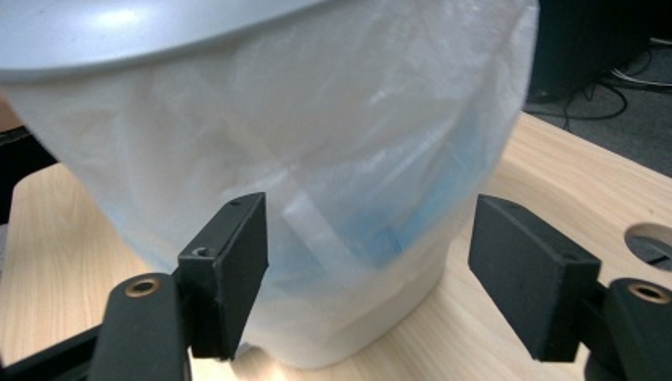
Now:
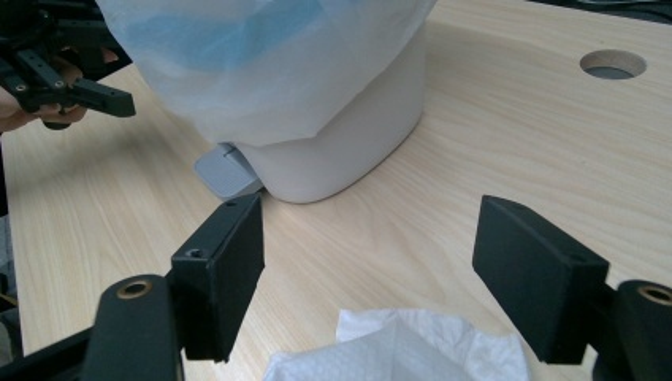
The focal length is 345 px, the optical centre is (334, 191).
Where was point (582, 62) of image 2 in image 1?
[626, 235]
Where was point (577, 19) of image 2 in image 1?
[624, 172]
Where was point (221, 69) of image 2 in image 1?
hidden
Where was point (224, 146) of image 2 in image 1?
hidden
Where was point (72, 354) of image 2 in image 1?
on the gripper
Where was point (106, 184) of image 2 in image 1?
[101, 278]
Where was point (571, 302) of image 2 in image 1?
on the gripper
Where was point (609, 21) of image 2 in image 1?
[660, 183]
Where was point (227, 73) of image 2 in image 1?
hidden
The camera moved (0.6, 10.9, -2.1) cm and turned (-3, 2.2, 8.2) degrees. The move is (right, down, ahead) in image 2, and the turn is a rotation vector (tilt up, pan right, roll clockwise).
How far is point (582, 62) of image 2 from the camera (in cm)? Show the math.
In image 1: (626, 235)
Lens distortion: small
Without the rotation = (626, 235) rotated by (3, -2.2, -8.2) degrees = (605, 176)
Shift in y = 176 − 62 = 114 px
Pixels from centre = 176 − 191 = -15 px
Depth = (focal length × move down − pixels from centre × move ahead) / shift = (345 × 10.9 − (-15) × (-2.1)) / 114 = (3760.5 − 31.5) / 114 = 3729 / 114 = 32.7 cm
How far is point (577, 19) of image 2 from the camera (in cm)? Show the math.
In image 1: (624, 172)
Lens distortion: small
Without the rotation = (624, 172) rotated by (3, -2.2, -8.2) degrees = (597, 115)
Shift in y = 115 − 19 = 96 px
Pixels from centre = 115 − 191 = -76 px
Depth = (focal length × move down − pixels from centre × move ahead) / shift = (345 × 10.9 − (-76) × (-2.1)) / 96 = (3760.5 − 159.6) / 96 = 3600.9 / 96 = 37.5 cm
